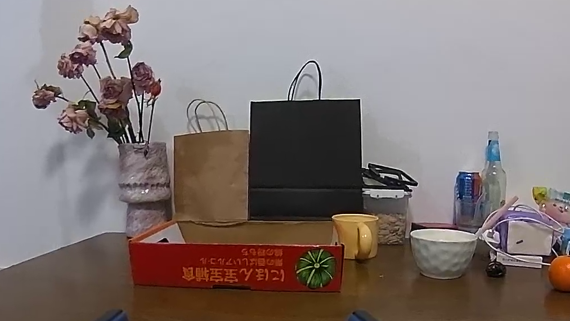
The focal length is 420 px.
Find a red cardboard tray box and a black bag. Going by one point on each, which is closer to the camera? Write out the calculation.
Red cardboard tray box: at (255, 254), depth: about 60.6 cm
Black bag: at (305, 158), depth: about 91.8 cm
Comparison: 60.6 < 91.8
Closer: red cardboard tray box
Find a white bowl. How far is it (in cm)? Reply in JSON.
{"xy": [442, 252], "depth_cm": 61.0}
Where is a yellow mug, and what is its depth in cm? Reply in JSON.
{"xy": [358, 229], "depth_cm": 76.9}
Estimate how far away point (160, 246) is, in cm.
63.0
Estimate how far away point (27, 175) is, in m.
1.236
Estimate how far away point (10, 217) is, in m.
1.279
